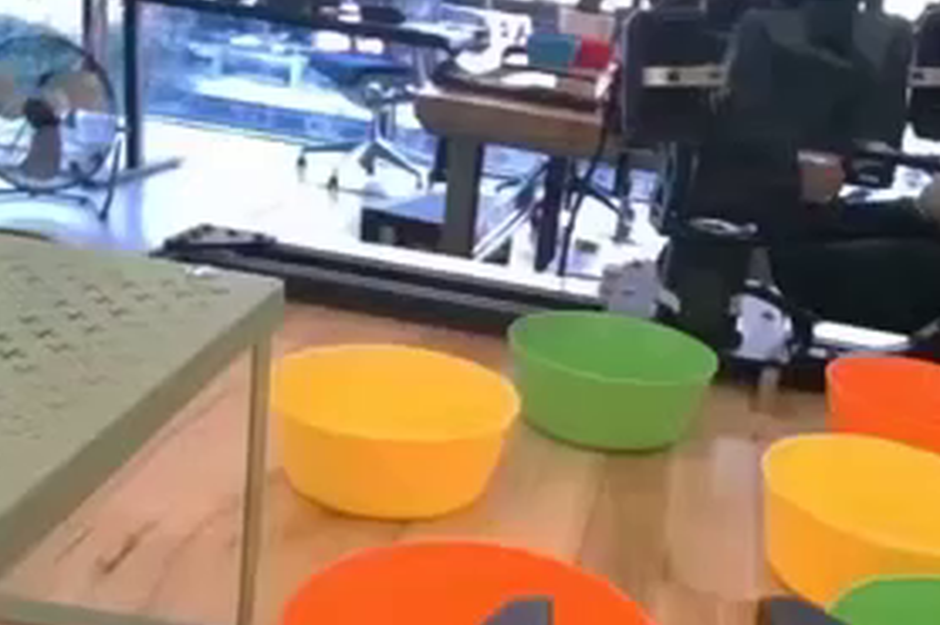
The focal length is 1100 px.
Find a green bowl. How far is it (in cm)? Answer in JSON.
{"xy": [617, 349], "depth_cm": 67.5}
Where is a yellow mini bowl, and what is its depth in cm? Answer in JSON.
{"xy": [387, 464], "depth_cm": 47.4}
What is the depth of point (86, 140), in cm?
453.2
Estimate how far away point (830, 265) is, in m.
2.480
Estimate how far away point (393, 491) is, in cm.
48.4
